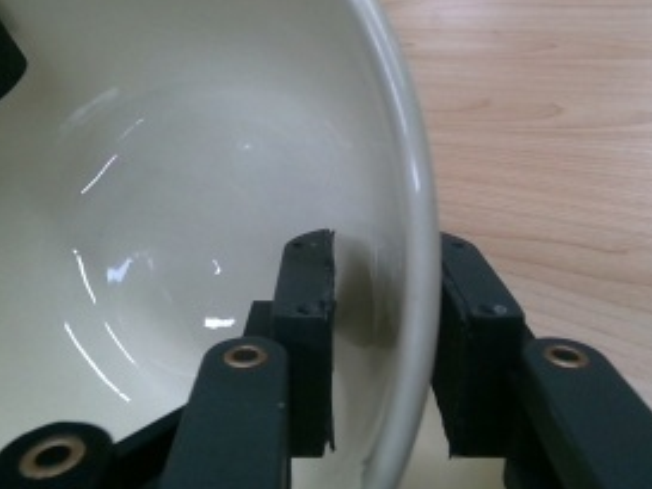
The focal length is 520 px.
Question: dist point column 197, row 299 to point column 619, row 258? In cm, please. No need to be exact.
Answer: 18 centimetres

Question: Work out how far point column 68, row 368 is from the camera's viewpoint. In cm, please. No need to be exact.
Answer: 16 centimetres

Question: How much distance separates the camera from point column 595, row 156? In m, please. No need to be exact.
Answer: 0.27 metres

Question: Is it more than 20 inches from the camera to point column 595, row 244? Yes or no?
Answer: no

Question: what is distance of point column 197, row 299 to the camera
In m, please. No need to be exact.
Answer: 0.16 metres

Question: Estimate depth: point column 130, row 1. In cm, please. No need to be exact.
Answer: 11 centimetres

